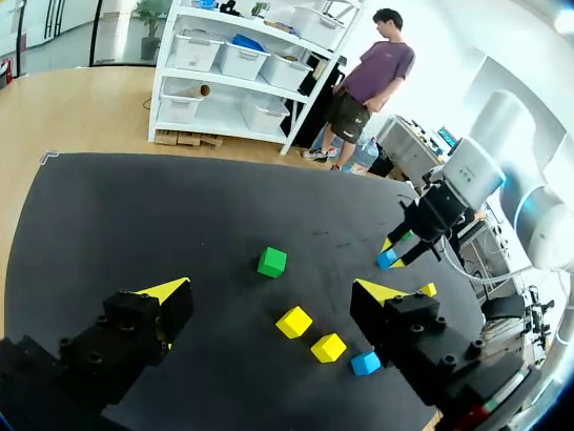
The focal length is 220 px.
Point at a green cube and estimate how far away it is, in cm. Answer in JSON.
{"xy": [273, 260], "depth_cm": 29.6}
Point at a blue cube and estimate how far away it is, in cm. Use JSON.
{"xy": [364, 364], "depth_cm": 23.0}
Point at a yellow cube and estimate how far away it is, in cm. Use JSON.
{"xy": [294, 322], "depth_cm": 24.5}
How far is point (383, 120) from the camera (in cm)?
241.1
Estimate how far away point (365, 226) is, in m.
0.481
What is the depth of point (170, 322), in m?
0.080
